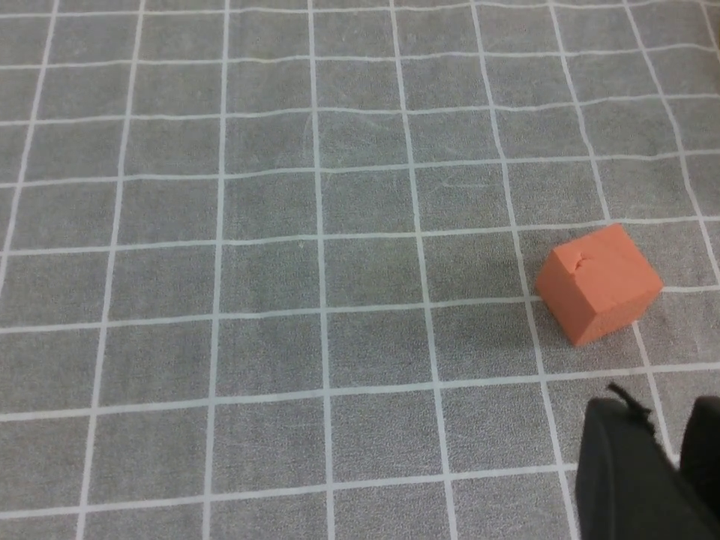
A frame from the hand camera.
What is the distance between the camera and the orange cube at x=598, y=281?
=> 28.0 centimeters
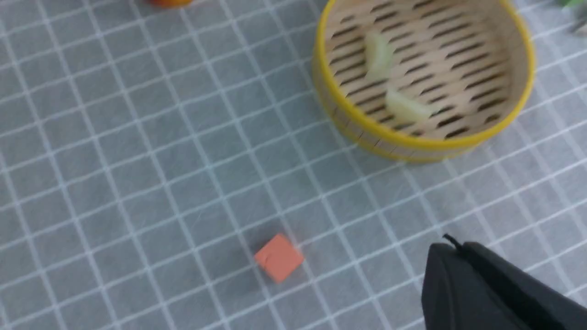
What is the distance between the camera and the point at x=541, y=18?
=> 53.9 centimeters
